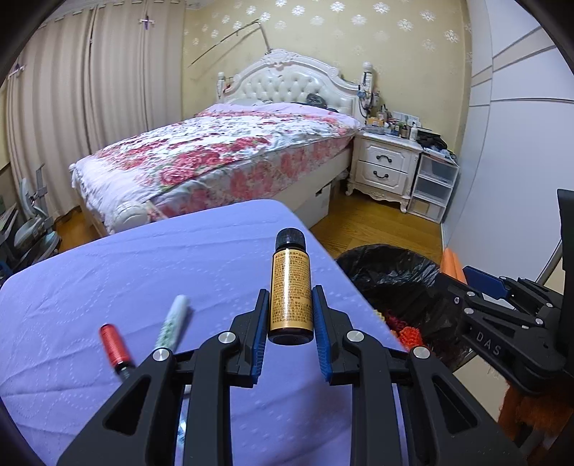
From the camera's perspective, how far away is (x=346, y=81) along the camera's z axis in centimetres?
158.5

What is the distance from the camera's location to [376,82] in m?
1.495

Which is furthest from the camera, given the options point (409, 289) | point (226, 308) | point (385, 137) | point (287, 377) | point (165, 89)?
point (165, 89)

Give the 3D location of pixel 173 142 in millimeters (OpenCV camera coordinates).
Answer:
(-546, -464, 854)

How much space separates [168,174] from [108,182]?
20.1cm

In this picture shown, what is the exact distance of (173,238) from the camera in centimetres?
29.6

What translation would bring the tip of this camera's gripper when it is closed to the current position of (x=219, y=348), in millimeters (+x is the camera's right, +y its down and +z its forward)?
(-25, 3, -62)

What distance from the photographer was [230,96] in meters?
2.233

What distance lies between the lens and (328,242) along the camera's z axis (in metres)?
1.320

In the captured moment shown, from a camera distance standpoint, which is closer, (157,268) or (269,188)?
(157,268)

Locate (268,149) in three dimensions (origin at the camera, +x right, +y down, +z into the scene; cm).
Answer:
(-8.3, -34.7, 77.8)

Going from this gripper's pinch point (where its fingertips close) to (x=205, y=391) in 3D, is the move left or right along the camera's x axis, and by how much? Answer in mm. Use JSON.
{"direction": "left", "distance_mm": 24}

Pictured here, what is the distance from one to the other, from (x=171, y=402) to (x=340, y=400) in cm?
13.8

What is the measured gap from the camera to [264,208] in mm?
363

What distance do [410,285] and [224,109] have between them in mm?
2316

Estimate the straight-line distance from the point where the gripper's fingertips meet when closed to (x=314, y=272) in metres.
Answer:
0.117

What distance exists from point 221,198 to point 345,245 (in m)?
0.872

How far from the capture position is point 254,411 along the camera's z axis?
0.421 ft

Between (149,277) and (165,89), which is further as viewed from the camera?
(165,89)

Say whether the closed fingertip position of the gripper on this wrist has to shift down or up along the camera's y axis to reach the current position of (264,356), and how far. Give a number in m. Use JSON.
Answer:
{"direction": "down", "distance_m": 0.063}

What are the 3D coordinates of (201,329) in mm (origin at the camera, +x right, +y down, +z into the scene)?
(-84, 84, 185)

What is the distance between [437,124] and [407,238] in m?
1.136

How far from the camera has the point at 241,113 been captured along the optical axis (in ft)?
5.826

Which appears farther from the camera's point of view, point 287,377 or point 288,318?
point 287,377

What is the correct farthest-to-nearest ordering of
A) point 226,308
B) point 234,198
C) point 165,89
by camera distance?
point 165,89 → point 234,198 → point 226,308

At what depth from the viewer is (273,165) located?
0.817 metres

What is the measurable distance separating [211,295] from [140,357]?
0.104 meters
